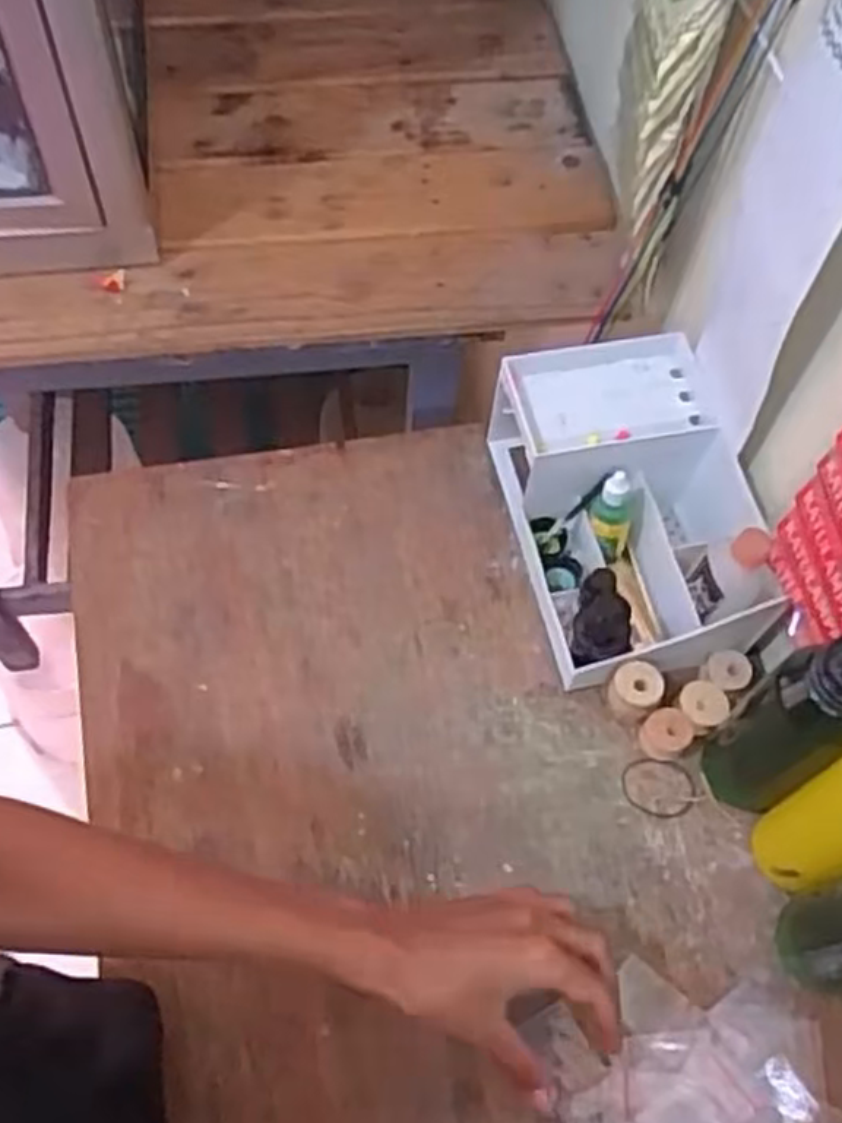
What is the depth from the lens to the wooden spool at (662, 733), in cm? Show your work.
Edge pixels: (637, 733), (695, 733)
Actual size across the view: about 4.1 cm
Apparent size = 695 - 637 = 58 px
Focal length: about 1010 px
Depth = focal length * actual size / apparent size = 1010 * 4.1 / 58 = 71.4 cm
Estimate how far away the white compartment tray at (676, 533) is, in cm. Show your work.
Edge pixels: (580, 345), (683, 669)
Actual size across the view: about 24.8 cm
Apparent size = sqrt((683 - 580)^2 + (669 - 345)^2) = 340 px
Depth = focal length * actual size / apparent size = 1010 * 24.8 / 340 = 73.7 cm
